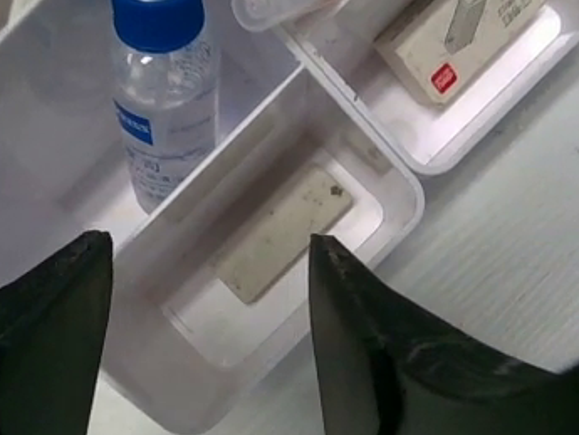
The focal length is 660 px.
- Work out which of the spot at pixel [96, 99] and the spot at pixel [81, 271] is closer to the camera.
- The spot at pixel [81, 271].
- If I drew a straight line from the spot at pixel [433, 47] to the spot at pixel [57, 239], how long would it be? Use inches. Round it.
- 6 inches.
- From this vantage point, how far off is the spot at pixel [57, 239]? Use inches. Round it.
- 9 inches.
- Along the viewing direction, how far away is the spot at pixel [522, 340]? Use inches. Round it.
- 10 inches.
